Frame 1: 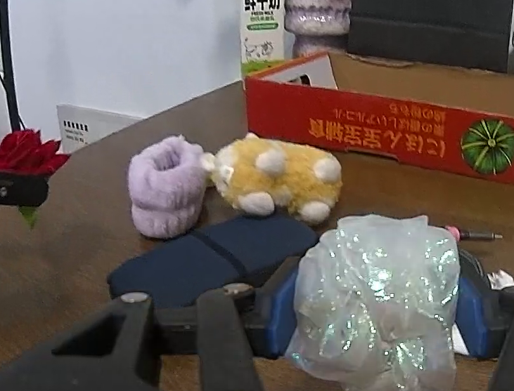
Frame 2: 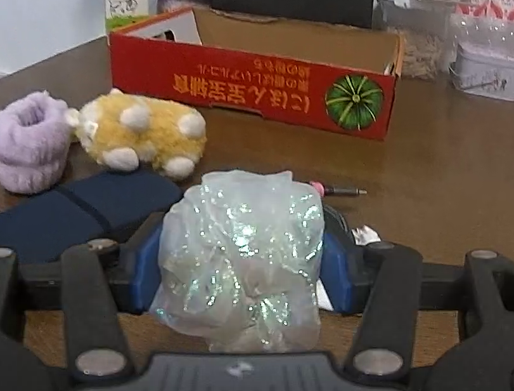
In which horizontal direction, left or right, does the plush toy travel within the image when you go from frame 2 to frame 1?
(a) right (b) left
a
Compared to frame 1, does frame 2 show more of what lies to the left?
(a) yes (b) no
b
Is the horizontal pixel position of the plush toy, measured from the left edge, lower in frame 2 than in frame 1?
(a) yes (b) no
a
